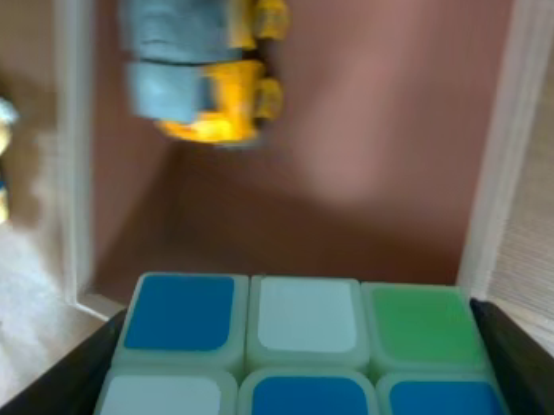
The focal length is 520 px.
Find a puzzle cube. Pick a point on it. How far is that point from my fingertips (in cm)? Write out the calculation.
Where the fingertips would meet: at (287, 337), depth ≈ 9.5 cm
Puzzle cube: at (298, 401), depth ≈ 6.8 cm
Ahead = object depth − fingertip depth = 6.8 − 9.5 = -2.7 cm
Right of the fingertips ≈ 0.2 cm
Down from the fingertips ≈ -0.1 cm
Distance = √(ahead² + right² + down²) = √((-2.7)² + 0.2² + (-0.1)²) = 2.7 cm
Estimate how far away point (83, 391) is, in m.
0.065
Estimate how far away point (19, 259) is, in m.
0.436
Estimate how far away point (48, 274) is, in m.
0.424
